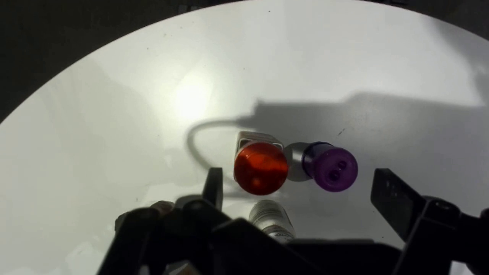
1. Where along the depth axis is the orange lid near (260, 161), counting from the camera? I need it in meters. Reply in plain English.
From the lens, the orange lid near (260, 161) is about 0.218 meters away.
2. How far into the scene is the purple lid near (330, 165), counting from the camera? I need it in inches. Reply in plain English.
The purple lid near (330, 165) sits 10.8 inches from the camera.
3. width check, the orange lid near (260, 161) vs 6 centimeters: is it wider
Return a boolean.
false
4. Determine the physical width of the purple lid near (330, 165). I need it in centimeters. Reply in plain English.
A gripper closing on the purple lid near (330, 165) needs an opening of about 4.2 centimeters.
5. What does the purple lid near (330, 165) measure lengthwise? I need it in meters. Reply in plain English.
The physical length of the purple lid near (330, 165) comes to roughly 0.061 meters.
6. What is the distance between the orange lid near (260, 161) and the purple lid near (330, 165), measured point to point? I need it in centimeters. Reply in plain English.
The distance of the orange lid near (260, 161) from the purple lid near (330, 165) is about 9.1 centimeters.
